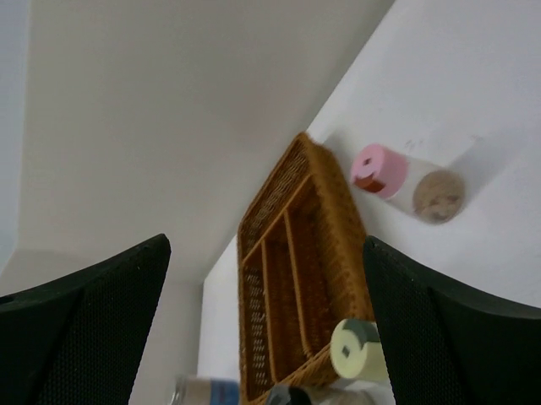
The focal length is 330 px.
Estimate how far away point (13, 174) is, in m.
0.788
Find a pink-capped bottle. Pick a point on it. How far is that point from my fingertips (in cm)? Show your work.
Where the fingertips would meet: pixel (264, 242), depth ≈ 14.9 cm
Pink-capped bottle: pixel (428, 191), depth ≈ 32.6 cm
Forward = object depth - fingertip depth = 32.6 - 14.9 = 17.7 cm
Right of the fingertips ≈ 15.5 cm
Down from the fingertips ≈ -2.7 cm
Total distance = √(forward² + right² + down²) = √(17.7² + 15.5² + (-2.7)²) = 23.7 cm
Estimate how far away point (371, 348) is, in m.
0.254
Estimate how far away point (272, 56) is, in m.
0.657
